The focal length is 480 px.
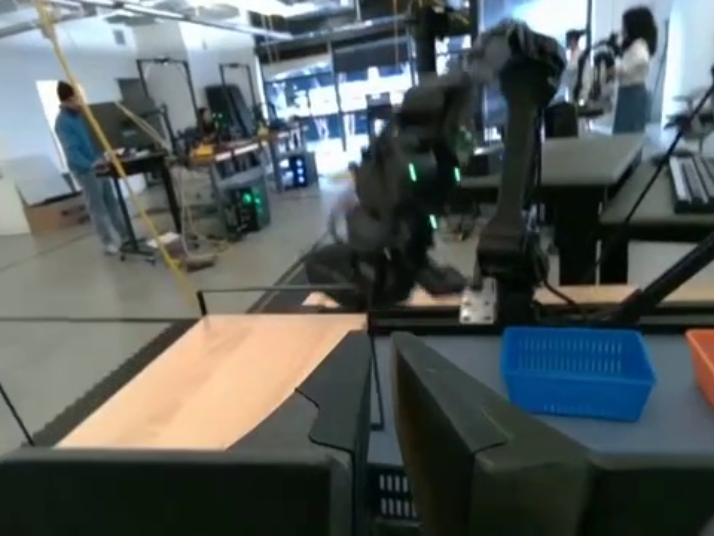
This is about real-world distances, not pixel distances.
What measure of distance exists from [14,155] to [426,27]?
5.85m

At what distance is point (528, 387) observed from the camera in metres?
0.54

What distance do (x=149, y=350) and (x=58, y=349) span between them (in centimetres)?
67.8

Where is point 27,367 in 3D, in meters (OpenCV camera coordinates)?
(-1.957, 0.587, 2.735)

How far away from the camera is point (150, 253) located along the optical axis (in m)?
4.56

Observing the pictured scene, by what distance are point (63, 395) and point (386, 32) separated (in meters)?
4.77

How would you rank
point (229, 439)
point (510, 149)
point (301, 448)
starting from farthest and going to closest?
point (510, 149), point (229, 439), point (301, 448)

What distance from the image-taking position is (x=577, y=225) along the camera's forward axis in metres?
1.03

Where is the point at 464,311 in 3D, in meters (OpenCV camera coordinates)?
(0.170, 0.070, 0.773)

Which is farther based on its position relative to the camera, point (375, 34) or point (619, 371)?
point (375, 34)

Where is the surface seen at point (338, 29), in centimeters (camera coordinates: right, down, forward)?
(-20.9, -260.4, 524.2)

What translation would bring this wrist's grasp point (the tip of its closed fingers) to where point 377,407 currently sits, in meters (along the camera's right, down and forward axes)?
(0.019, 0.153, 0.491)

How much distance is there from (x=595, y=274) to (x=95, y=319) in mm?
3275

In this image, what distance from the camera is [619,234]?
97.9 cm

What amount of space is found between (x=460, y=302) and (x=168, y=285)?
3.45 m

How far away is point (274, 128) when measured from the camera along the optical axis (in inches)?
209.18

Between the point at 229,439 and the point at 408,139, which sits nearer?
the point at 229,439

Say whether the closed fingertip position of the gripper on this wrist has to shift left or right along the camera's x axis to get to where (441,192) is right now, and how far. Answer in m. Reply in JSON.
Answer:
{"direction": "right", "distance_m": 0.083}

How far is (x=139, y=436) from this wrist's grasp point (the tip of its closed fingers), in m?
0.32

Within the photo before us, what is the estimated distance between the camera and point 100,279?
4.14 m

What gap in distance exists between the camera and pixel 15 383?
2.58 meters

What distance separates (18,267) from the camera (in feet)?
15.58

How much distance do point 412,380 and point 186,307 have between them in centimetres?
348.3

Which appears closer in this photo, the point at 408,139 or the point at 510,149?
the point at 408,139

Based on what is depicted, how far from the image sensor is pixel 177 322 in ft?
10.23

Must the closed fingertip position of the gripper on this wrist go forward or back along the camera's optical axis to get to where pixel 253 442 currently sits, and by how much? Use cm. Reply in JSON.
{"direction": "back", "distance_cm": 5.0}

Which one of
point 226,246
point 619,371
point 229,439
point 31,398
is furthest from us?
point 226,246
